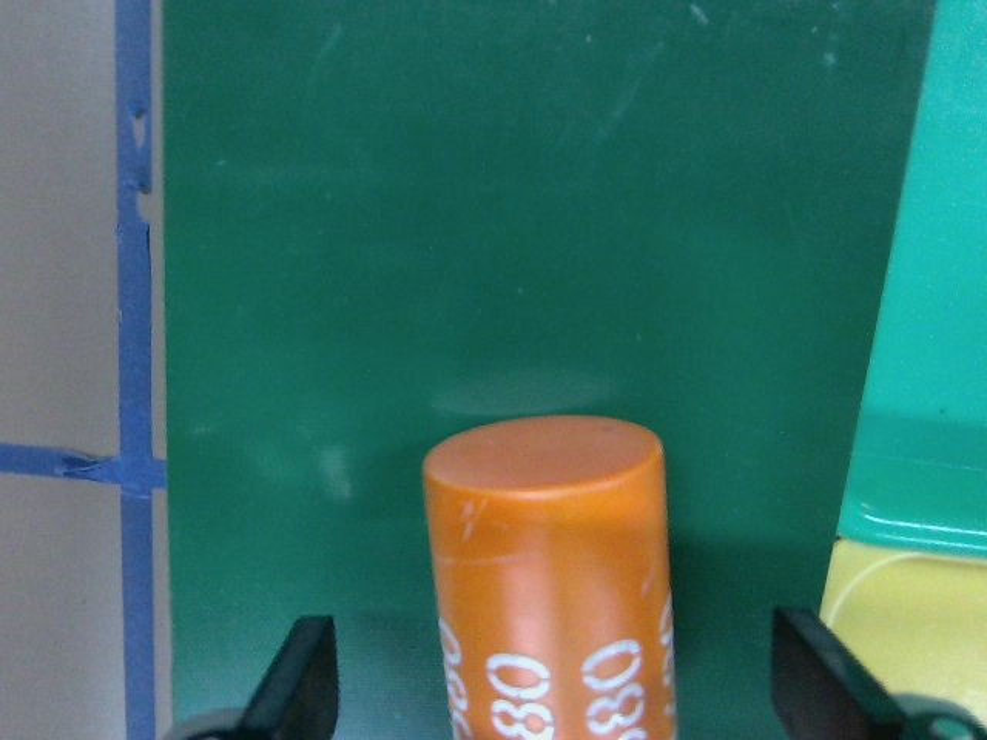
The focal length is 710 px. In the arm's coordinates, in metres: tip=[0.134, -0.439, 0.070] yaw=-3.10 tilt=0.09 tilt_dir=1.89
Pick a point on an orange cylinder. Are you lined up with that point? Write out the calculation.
Orange cylinder: pixel (546, 504)
Spot straight below the gripper: (551, 632)
Gap right in the picture ≈ -0.004 m
Gap up in the picture ≈ 0.042 m
Picture right, in the arm's axes = (cos(yaw), sin(yaw)) = (cos(-3.10), sin(-3.10)) = (-0.999, -0.042)
Picture up, in the arm's axes = (-sin(yaw), cos(yaw)) = (0.042, -0.999)
Move = gap right * picture right + gap up * picture up = -0.004 * (-0.999, -0.042) + 0.042 * (0.042, -0.999) = (0.006, -0.042) m
Target = tip + move = (0.134, -0.439) + (0.006, -0.042) = (0.140, -0.481) m
Length of the move = sqrt(0.006^2 + (-0.042)^2) = 0.042 m
Lined up (within 0.02 m)? 0.042 >= 0.02, so no
